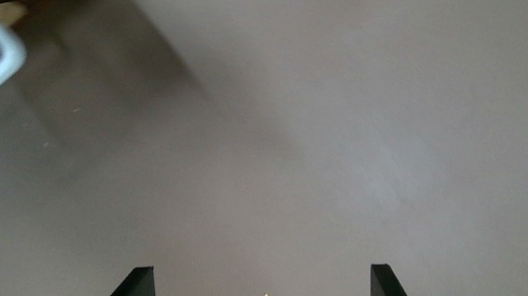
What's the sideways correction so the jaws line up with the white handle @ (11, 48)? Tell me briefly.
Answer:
Approximately 24.0 centimeters to the left.
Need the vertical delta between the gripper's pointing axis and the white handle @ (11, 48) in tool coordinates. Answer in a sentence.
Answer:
Jog 12.1 centimeters up.
